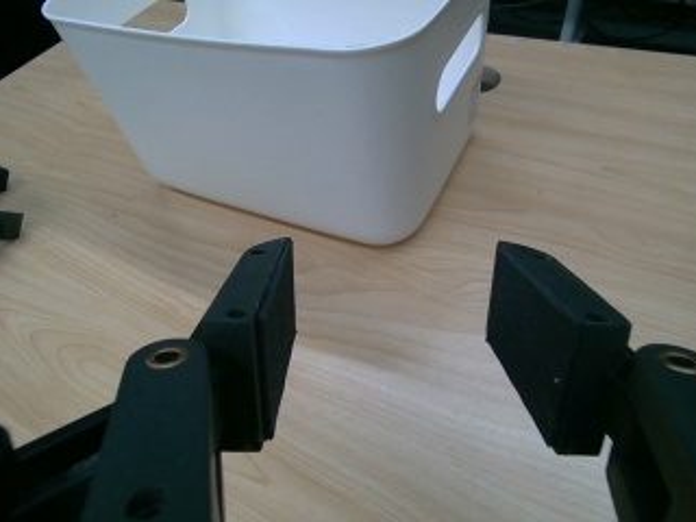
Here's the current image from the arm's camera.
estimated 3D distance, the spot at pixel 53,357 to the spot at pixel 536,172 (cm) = 35.9
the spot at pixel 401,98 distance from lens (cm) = 22.8
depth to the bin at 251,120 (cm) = 26.6
